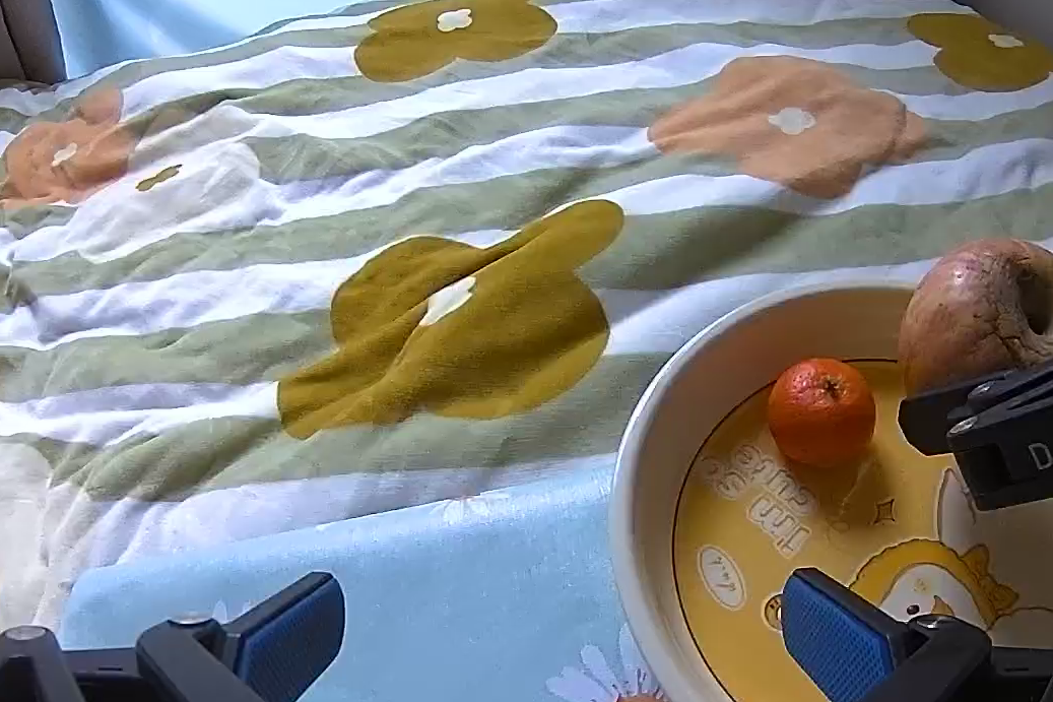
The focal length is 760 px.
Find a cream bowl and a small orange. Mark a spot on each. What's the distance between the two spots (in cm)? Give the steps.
Cream bowl: pixel (646, 418), depth ≈ 24.1 cm
Small orange: pixel (820, 412), depth ≈ 23.9 cm
Gap across the image ≈ 5.8 cm
Depth gap = 24.1 − 23.9 = 0.2 cm
Straight-line distance = √(gap across the image² + depth gap²) = √(5.8² + 0.2²) = 5.8 cm
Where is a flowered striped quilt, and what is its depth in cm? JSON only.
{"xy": [372, 194], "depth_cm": 71.5}
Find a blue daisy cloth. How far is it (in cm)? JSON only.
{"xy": [453, 621], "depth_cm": 24.2}
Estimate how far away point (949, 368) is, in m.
0.20
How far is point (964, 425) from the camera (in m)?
0.16
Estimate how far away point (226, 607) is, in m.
0.25
